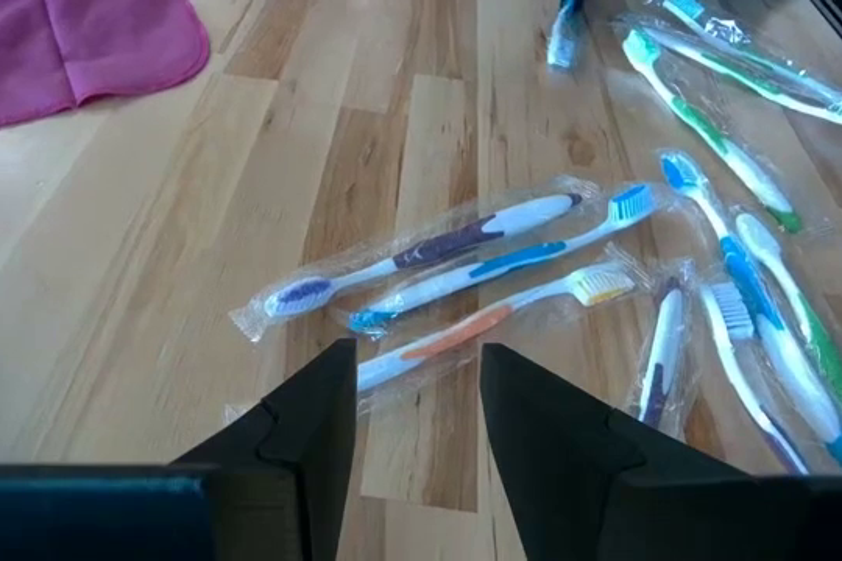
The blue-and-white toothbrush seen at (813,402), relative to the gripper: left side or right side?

right

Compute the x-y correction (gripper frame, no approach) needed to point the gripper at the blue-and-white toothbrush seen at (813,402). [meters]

0.175 right / 0.064 down

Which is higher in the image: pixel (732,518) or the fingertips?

the fingertips

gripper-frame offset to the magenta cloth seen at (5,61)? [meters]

0.239 left / 0.080 up / 0.240 forward

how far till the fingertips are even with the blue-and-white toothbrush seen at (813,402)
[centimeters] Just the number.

8.5

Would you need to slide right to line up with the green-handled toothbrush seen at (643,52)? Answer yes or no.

yes

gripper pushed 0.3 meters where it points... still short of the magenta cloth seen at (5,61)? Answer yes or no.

no

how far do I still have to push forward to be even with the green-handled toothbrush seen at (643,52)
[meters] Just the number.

0.316

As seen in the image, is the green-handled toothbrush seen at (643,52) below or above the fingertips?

above

